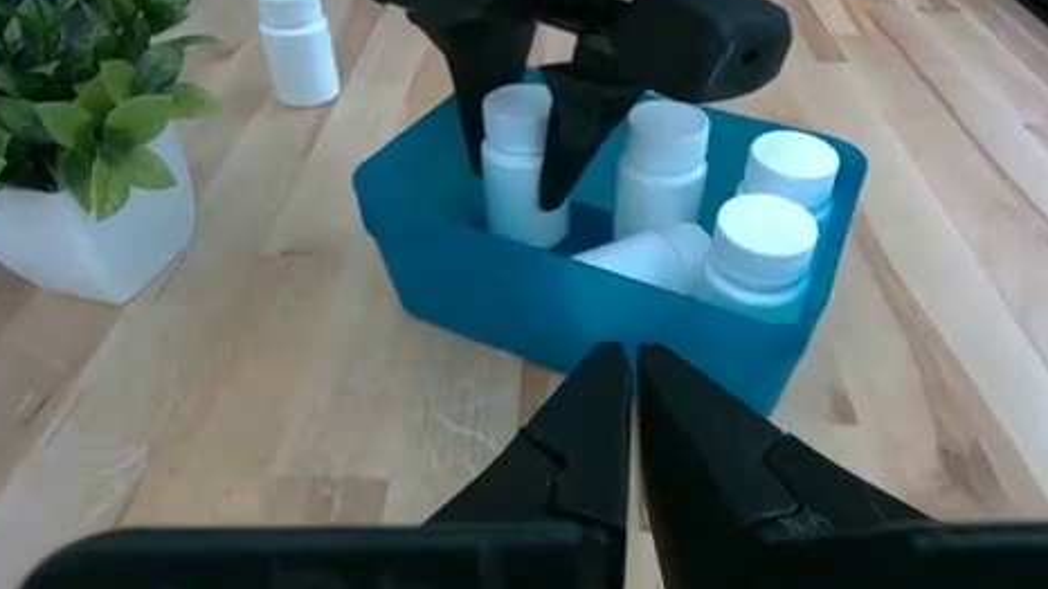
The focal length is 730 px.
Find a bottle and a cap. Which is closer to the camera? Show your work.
Bottle: at (295, 28), depth: about 43.3 cm
Cap: at (765, 237), depth: about 25.3 cm
Depths: 25.3 < 43.3
Answer: cap
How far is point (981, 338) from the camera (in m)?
0.318
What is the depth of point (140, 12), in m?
0.290
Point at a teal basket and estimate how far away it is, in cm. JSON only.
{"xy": [504, 293], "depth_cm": 28.2}
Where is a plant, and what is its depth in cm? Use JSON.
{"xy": [75, 61], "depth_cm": 27.6}
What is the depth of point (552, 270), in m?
0.261
